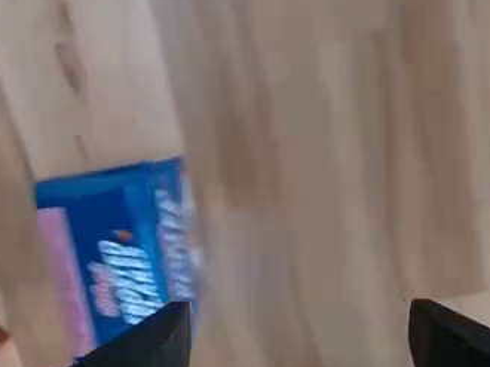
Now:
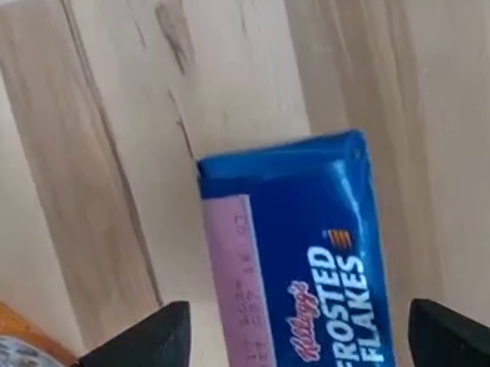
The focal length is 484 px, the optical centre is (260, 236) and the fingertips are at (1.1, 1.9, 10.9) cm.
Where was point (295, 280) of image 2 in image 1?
[92, 262]
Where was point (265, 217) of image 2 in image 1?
[76, 222]
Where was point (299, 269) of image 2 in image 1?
[95, 255]
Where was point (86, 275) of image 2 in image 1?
[4, 259]
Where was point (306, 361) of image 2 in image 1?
[107, 315]
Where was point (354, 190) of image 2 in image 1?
[136, 203]
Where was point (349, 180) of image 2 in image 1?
[135, 197]
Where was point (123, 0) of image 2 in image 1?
[28, 37]
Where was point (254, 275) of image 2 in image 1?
[70, 259]
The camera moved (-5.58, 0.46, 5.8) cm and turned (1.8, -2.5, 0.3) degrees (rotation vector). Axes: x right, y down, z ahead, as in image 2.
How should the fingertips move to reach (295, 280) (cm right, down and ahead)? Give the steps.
In image 1: (92, 262)
Lens distortion: small
Without the rotation = (92, 262) rotated by (-1.8, 2.5, -0.3) degrees = (115, 278)
Parallax in x = 115 - 295 = -180 px
Pixels from centre = 115 - 260 = -145 px
Depth = (focal length * move right - pixels from centre * move ahead) / parallax = (484 * (-5.58) - (-145) * 5.8) / (-180) = (-2700.72 - (-841)) / (-180) = -1859.72 / (-180) = 10.3 cm
Right of the camera = (x - centre x) * depth / focal length = (295 - 260) * 10.3 / 484 = 0.7 cm
Down from the camera = (y - centre y) * depth / focal length = (280 - 236) * 10.3 / 484 = 0.9 cm
Offset = (right, down, depth) - fingertips = (0.7, 0.9, 10.3) - (1.1, 1.9, 10.9) = (-0.4, -1.0, -0.6) cm
Would the fingertips close on that exact spot? maybe
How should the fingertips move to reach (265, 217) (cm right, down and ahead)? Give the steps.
In image 1: (76, 222)
Lens distortion: small
Without the rotation = (76, 222) rotated by (-1.8, 2.5, -0.3) degrees = (100, 238)
Parallax in x = 100 - 265 = -165 px
Pixels from centre = 100 - 260 = -160 px
Depth = (focal length * move right - pixels from centre * move ahead) / parallax = (484 * (-5.58) - (-160) * 5.8) / (-165) = (-2700.72 - (-928)) / (-165) = -1772.72 / (-165) = 10.7 cm
Right of the camera = (x - centre x) * depth / focal length = (265 - 260) * 10.7 / 484 = 0.1 cm
Down from the camera = (y - centre y) * depth / focal length = (217 - 236) * 10.7 / 484 = -0.4 cm
Offset = (right, down, depth) - fingertips = (0.1, -0.4, 10.7) - (1.1, 1.9, 10.9) = (-1.0, -2.3, -0.2) cm
Would the fingertips close on that exact spot? no
